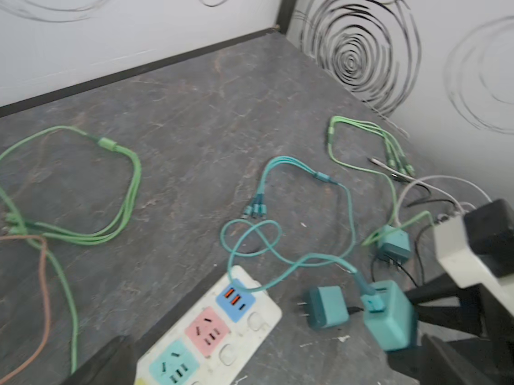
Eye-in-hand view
Query: Which way, left or right in the camera view, would the white power strip need to slide to close the horizontal gap with the teal plug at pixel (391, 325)?
Result: Right.
Query: Panning which way, right or left, would be a mistake if you want the teal plug centred in the shot?
Result: Left.
Query: If a tool sits on the left side of the white power strip in the camera's view and pushes it sideways, will the white power strip move away from the gripper?
Result: No.
